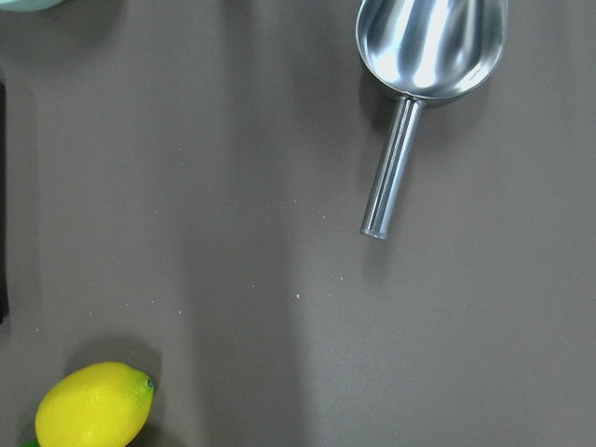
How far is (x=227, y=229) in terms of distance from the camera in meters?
0.34

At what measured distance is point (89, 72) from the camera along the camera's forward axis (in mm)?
349

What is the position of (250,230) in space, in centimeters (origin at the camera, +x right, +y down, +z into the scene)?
(-3.8, 0.7, 34.3)

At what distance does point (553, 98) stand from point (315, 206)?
0.19 meters

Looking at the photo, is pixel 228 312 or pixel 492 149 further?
pixel 228 312

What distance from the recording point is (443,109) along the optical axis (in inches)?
12.78

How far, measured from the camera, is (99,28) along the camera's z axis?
0.35 m

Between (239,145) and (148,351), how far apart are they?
0.18 m

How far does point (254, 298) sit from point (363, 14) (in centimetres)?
22.3

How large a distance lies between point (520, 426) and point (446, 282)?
0.410 feet

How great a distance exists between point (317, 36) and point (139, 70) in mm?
144

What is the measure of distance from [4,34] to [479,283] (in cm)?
43.3

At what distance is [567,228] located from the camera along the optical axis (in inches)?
12.63

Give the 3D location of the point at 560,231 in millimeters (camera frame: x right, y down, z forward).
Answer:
(195, 7, 321)

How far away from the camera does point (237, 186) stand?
1.123ft

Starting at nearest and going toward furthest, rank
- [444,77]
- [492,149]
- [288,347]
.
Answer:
[444,77] < [492,149] < [288,347]

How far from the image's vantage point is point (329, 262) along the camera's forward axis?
339 mm

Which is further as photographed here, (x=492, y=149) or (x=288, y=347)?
(x=288, y=347)

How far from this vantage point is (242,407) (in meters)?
0.35

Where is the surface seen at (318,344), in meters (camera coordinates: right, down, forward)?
(0.016, 0.097, 0.343)

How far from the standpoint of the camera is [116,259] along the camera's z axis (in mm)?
355

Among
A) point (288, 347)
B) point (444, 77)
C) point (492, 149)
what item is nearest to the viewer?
point (444, 77)

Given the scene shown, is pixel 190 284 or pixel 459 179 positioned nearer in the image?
pixel 459 179
